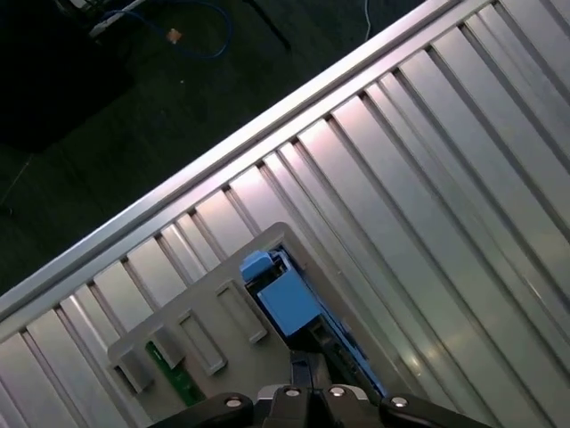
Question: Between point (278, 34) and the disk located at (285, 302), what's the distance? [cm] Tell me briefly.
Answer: The distance is about 117.0 cm.

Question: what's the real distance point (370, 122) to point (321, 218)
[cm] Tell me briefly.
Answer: It comes to 10.3 cm.

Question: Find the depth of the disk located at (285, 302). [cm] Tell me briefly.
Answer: That's 17.3 cm.

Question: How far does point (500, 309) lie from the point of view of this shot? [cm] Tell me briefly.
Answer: 32.5 cm, roughly.

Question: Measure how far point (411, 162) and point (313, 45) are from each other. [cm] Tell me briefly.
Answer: About 96.8 cm apart.

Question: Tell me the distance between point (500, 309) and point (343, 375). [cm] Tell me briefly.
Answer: I'd say 22.9 cm.

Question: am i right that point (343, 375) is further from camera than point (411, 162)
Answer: no

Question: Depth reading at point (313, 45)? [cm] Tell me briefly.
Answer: Estimated at 115.1 cm.

